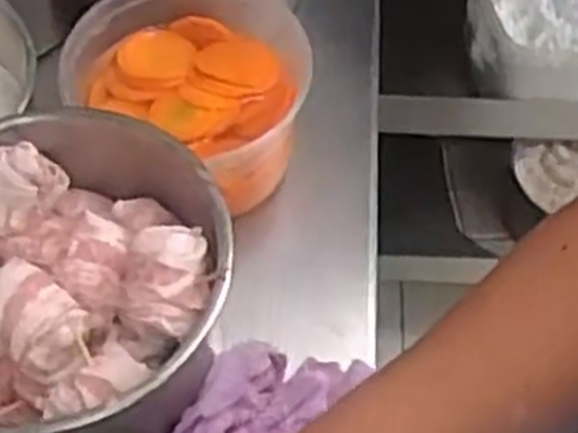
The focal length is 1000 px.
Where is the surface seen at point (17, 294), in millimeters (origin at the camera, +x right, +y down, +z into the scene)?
(-130, 37, 485)

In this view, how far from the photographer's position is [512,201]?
1288 mm

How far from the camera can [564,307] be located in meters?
0.39

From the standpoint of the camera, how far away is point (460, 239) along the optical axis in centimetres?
130.4

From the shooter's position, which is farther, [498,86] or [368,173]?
[498,86]

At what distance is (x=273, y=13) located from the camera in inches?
24.30

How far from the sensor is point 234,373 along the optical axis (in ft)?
1.66

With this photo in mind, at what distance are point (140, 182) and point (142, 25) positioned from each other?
5.67 inches

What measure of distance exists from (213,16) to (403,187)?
679 millimetres

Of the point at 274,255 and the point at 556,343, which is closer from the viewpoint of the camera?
the point at 556,343

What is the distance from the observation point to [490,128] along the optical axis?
1.04 metres

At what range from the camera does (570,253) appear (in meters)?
0.39

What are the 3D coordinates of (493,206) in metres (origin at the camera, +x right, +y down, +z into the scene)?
(0.267, -0.013, 1.291)

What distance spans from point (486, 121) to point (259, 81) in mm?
462

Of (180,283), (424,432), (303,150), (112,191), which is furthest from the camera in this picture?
(303,150)

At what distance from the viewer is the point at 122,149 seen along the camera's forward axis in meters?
0.53

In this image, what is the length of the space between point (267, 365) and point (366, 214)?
0.699 ft

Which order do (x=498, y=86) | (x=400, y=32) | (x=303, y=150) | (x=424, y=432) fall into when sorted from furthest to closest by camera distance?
(x=400, y=32) → (x=498, y=86) → (x=303, y=150) → (x=424, y=432)

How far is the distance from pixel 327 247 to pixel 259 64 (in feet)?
0.49

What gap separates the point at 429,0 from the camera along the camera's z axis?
1.15m

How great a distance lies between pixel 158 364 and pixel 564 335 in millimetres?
197

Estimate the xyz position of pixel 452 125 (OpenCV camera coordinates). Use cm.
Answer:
(17.0, -9.5, 102.8)

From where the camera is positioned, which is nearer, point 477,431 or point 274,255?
point 477,431
